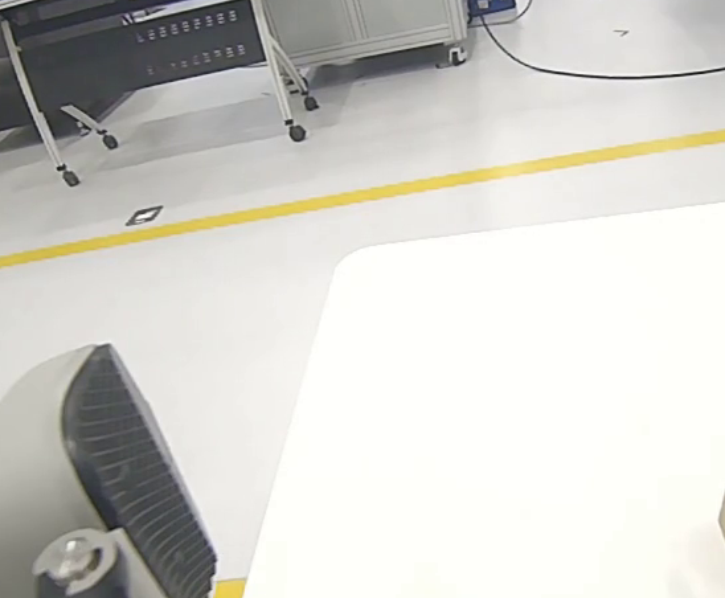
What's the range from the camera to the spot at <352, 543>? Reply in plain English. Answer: The estimated depth of the spot at <352, 543> from the camera is 33 centimetres.
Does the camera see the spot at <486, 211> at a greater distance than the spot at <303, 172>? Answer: No.
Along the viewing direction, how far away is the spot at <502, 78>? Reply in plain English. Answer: The spot at <502, 78> is at a depth of 265 centimetres.
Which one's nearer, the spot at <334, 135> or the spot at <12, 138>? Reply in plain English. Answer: Between the spot at <12, 138> and the spot at <334, 135>, the nearer to the camera turns out to be the spot at <334, 135>.
